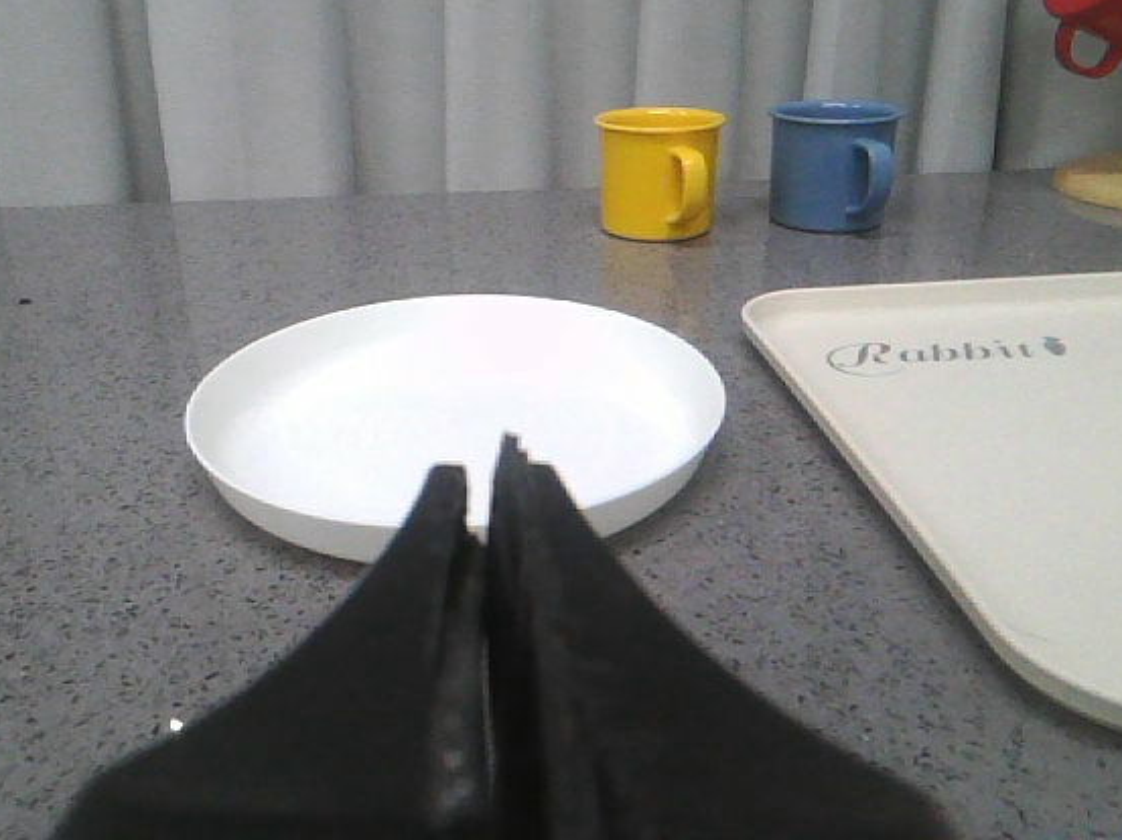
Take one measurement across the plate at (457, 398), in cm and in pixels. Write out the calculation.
Physical span ≈ 17.7 cm
Opposite edges: (192, 452), (724, 393)
Span in the image = sqrt((724 - 192)^2 + (452 - 393)^2) = 535 px
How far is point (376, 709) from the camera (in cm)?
6.8
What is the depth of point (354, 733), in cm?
6.5
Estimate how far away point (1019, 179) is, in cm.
71.8
